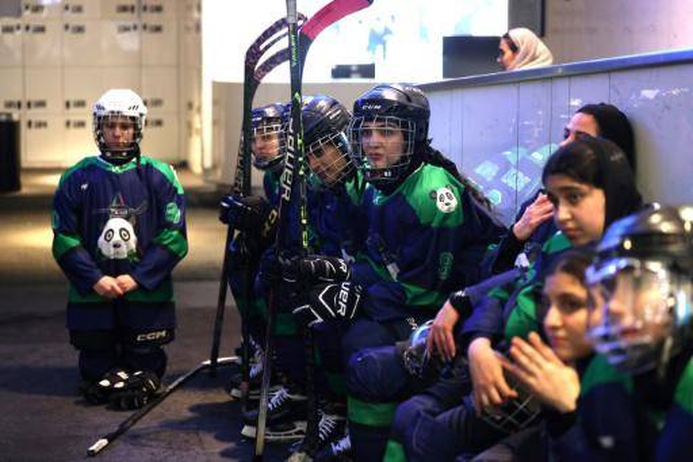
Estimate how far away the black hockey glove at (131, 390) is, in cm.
592.2
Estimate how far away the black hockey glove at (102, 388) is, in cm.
594.9
